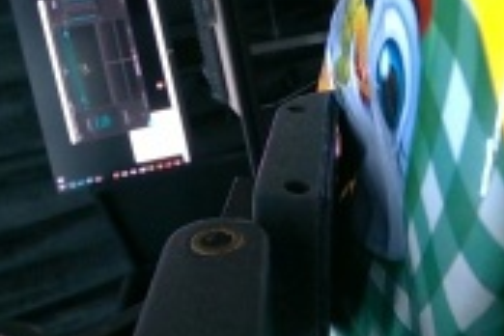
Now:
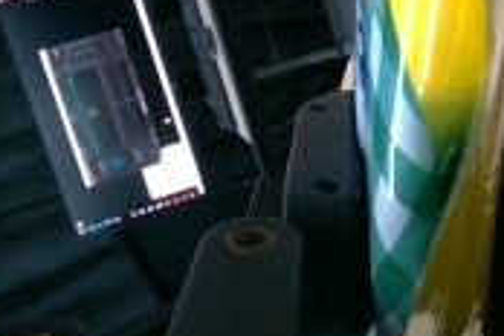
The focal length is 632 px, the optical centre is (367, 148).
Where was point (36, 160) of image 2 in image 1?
[24, 112]
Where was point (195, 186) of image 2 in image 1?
[181, 154]
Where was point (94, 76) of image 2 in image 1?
[90, 33]
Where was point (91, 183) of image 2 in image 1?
[76, 140]
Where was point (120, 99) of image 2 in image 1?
[114, 59]
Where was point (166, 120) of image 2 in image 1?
[159, 85]
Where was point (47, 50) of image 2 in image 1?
[46, 1]
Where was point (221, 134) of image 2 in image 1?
[212, 105]
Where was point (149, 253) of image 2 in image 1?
[127, 216]
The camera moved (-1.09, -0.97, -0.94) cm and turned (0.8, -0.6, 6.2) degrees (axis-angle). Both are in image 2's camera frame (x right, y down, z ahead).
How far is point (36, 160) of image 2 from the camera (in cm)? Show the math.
Match in image 1: (24, 112)
Lens distortion: small
Without the rotation = (24, 112) rotated by (-0.8, 0.6, -6.2) degrees = (31, 158)
Shift in x = 31 - 36 = -5 px, too small to triangulate
Estimated depth ~ 207.8 cm
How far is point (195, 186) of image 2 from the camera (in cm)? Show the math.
Match in image 1: (181, 154)
Lens distortion: small
Without the rotation = (181, 154) rotated by (-0.8, 0.6, -6.2) degrees = (190, 182)
Shift in x = 190 - 195 = -5 px, too small to triangulate
Estimated depth ~ 181.8 cm
